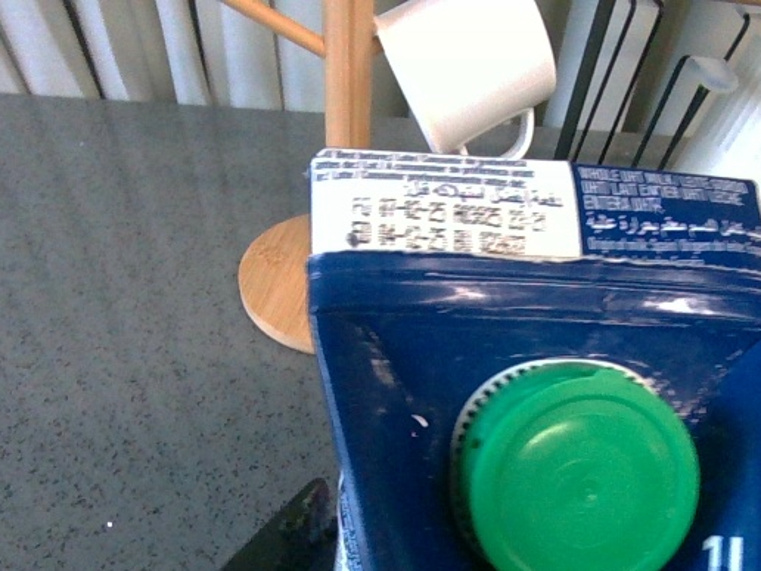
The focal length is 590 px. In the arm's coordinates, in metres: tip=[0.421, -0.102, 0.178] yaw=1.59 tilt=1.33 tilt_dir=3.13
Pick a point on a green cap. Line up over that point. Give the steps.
Green cap: at (574, 495)
Spot straight below the gripper: (499, 487)
Gap right in the image: about 0.002 m
Gap up in the image: about -0.022 m
Image right, in the arm's axes = (cos(yaw), sin(yaw)) = (cos(1.59), sin(1.59)) = (-0.019, 1.000)
Image up, in the arm's axes = (-sin(yaw), cos(yaw)) = (-1.000, -0.019)
Move = gap right * image right + gap up * image up = 0.002 * (-0.019, 1.000) + (-0.022) * (-1.000, -0.019) = (0.022, 0.002) m
New position = tip + move = (0.421, -0.102) + (0.022, 0.002) = (0.443, -0.100) m
Length of the move = sqrt(0.022^2 + 0.002^2) = 0.022 m
Lined up before moving (within 0.02 m)? 0.022 >= 0.02, so no
